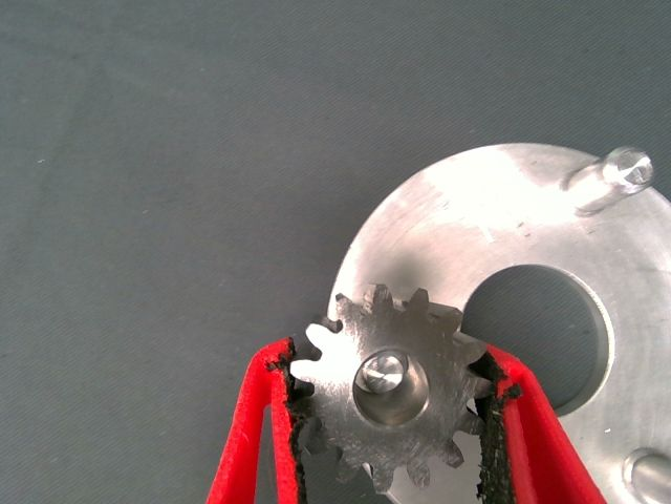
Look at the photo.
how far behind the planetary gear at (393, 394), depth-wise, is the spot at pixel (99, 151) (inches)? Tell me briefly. Something like 2.3 inches.
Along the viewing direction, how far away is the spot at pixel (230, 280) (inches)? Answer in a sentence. The camera is 5.4 inches from the spot at pixel (230, 280).
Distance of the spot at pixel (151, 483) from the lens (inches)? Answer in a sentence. It's roughly 5.0 inches from the lens.
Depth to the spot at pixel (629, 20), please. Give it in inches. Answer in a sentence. Its depth is about 6.1 inches.
